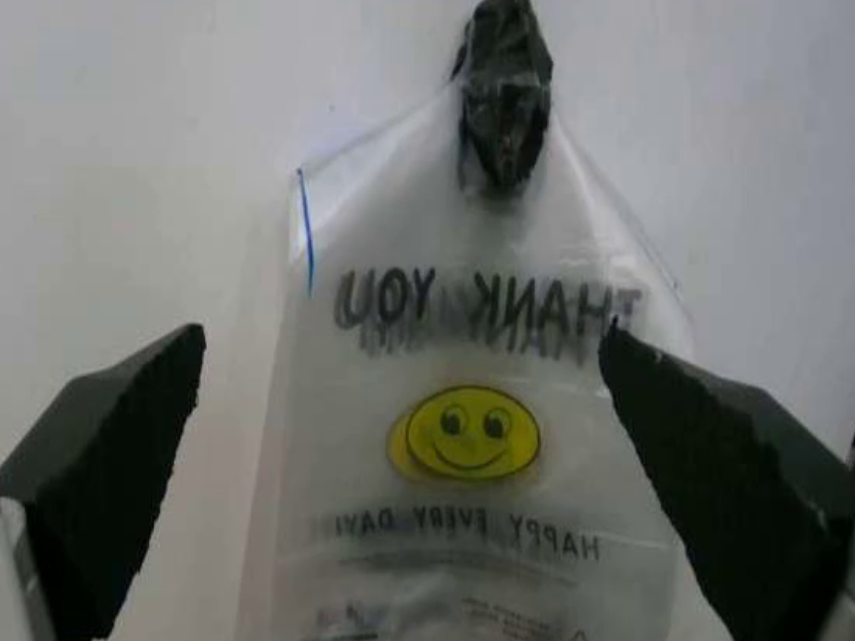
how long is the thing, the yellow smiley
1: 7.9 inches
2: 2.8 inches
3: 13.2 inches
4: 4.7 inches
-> 4
